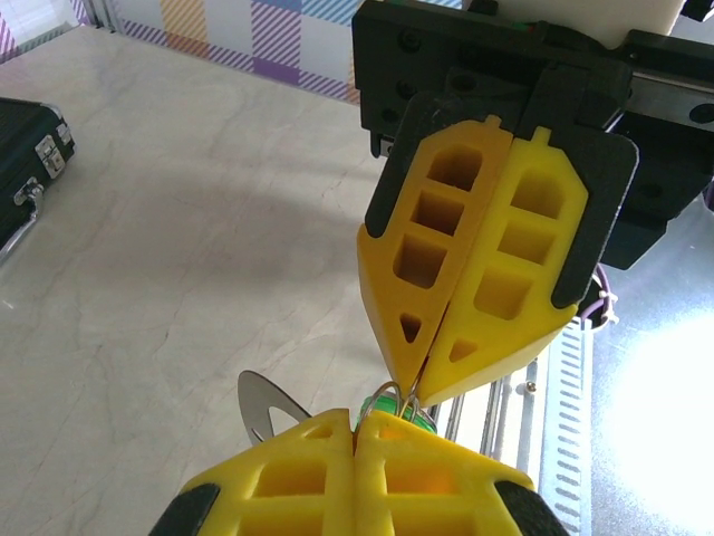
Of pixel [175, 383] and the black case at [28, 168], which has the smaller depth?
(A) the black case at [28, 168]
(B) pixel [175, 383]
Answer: (B)
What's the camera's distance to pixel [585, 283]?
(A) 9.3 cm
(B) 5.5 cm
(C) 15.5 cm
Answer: (A)
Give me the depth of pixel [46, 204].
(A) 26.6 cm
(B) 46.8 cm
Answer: (B)
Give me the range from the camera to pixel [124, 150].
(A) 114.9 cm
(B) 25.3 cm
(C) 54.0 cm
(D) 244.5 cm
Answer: (C)
